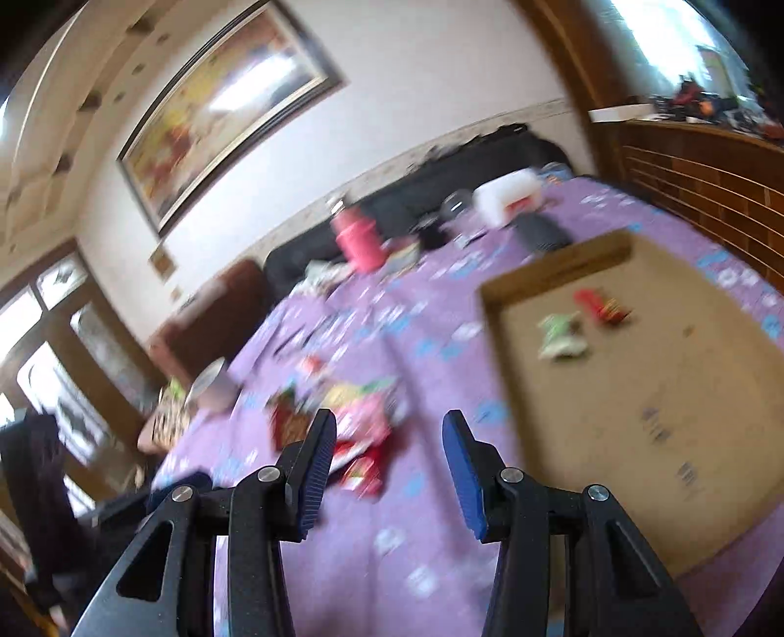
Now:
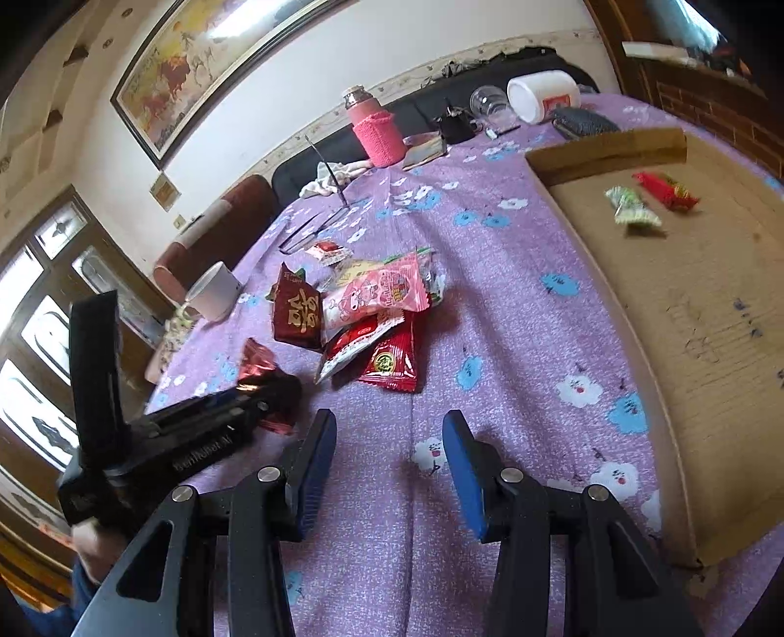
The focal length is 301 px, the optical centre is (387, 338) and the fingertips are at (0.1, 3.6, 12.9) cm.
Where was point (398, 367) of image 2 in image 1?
[364, 481]
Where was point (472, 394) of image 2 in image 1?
[415, 501]
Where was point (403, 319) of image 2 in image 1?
[368, 445]
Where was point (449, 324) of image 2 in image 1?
[404, 446]
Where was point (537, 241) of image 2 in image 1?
[478, 372]
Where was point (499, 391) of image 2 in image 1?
[433, 500]
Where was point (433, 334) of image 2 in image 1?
[392, 454]
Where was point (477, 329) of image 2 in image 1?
[423, 451]
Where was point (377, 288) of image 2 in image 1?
[350, 421]
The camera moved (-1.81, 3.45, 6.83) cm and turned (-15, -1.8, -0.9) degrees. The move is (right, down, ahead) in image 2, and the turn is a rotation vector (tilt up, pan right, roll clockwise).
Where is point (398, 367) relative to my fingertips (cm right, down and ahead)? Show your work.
Same point in image 1: (364, 481)
Lens distortion: too large to triangulate
Depth by eye ≈ 16.9 cm
Right of the camera = (x − centre x) × depth ÷ focal length = (398 − 387) × 16.9 ÷ 301 = 0.6 cm
Down from the camera = (y − centre y) × depth ÷ focal length = (367 − 338) × 16.9 ÷ 301 = 1.6 cm
From the fingertips = (right, down, depth) − fingertips = (0.6, 1.6, 16.9) − (0.1, 3.6, 12.9) = (0.5, -2.0, 4.0) cm
Would the fingertips close on that exact spot? no
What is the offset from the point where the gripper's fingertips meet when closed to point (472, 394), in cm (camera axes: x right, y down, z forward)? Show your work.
Same point in image 1: (415, 501)
Lens distortion: significant, but it mostly cancels in the depth
Corrected for the turn = (415, 501) rotated by (15, 1.8, 0.9) degrees = (420, 411)
Disparity in x = 420 − 472 = -52 px
Pixels from centre = 420 − 387 = 33 px
Depth = (focal length × move right − pixels from centre × move ahead) ÷ disparity = (301 × (-1.81) − 33 × 6.83) ÷ (-52) = (-544.81 − 225.39) ÷ (-52) = -770.2 ÷ (-52) = 14.8 cm
Right of the camera ≈ 4.3 cm
Down from the camera ≈ 2.9 cm
From the fingertips = (right, down, depth) − fingertips = (4.3, 2.9, 14.8) − (0.1, 3.6, 12.9) = (4.2, -0.7, 1.9) cm
Would the fingertips close on that exact spot? no
